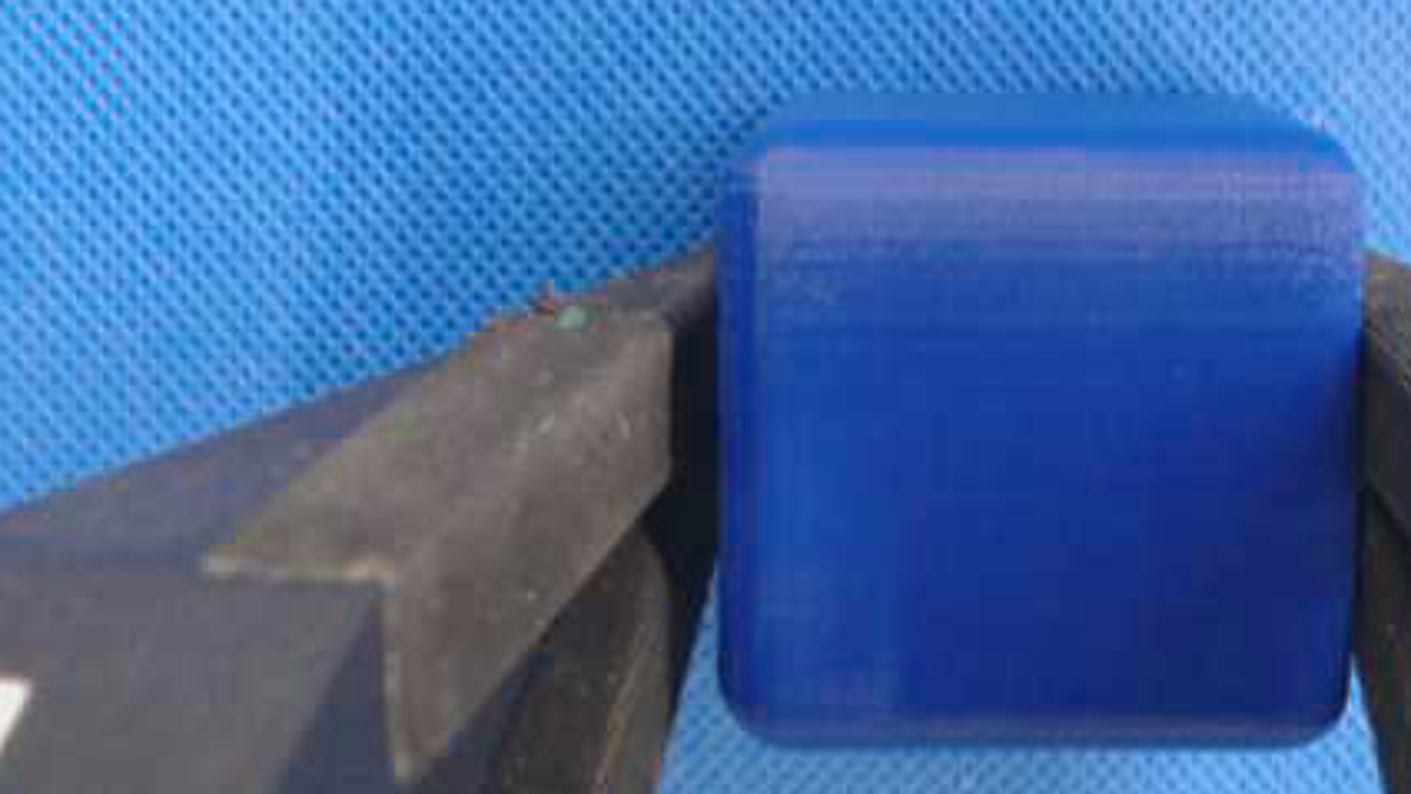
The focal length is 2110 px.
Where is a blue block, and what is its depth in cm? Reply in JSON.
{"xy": [1044, 333], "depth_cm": 13.5}
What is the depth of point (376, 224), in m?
0.168
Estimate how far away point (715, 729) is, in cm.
17.7
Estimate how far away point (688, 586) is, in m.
0.151
